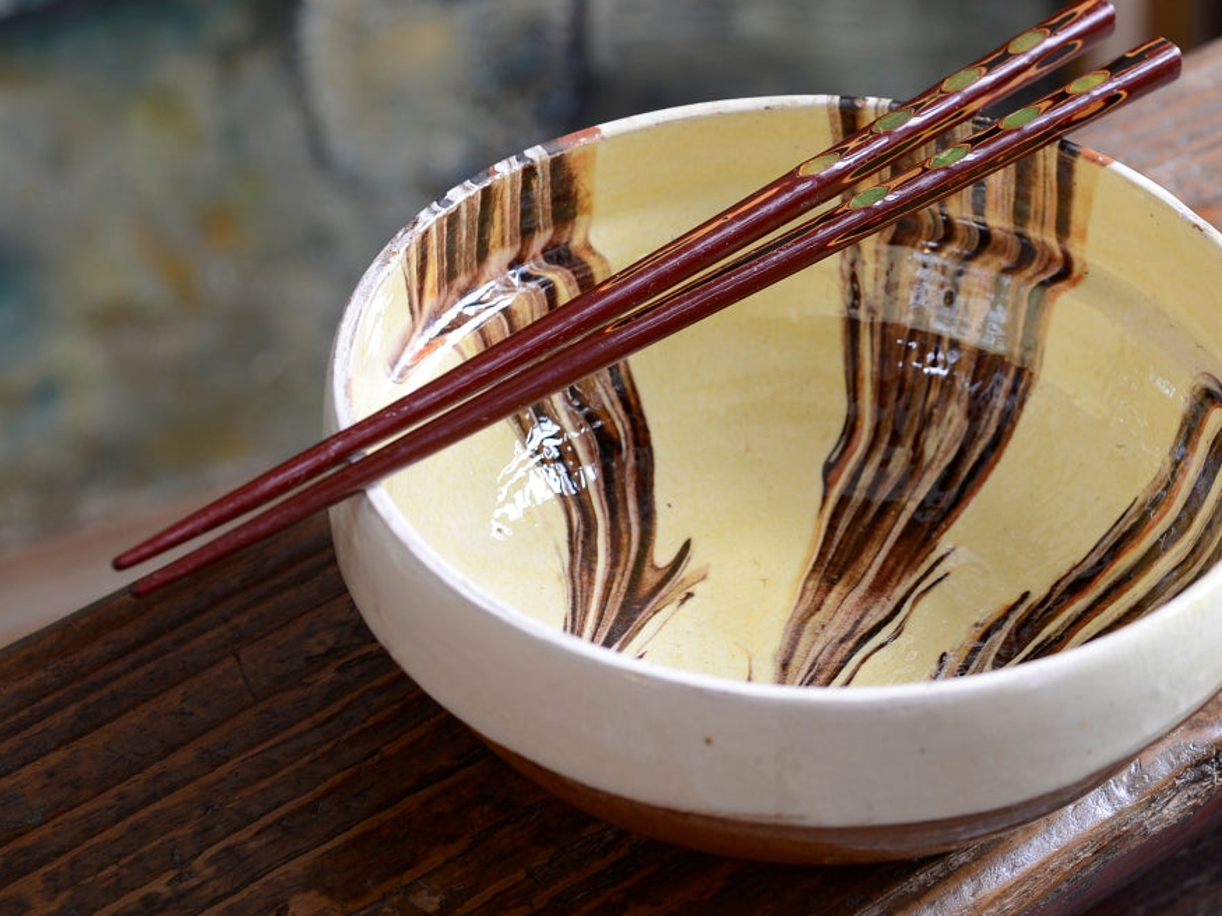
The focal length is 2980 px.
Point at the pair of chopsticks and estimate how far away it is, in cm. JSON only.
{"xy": [693, 275], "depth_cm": 49.8}
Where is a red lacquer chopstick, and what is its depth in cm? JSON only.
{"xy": [707, 295], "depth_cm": 49.1}
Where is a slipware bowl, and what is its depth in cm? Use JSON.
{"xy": [835, 490], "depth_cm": 55.1}
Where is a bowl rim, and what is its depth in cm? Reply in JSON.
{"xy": [848, 694], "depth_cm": 41.1}
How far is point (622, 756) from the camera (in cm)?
42.2
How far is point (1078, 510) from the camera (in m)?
0.529
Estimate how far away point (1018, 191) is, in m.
0.534
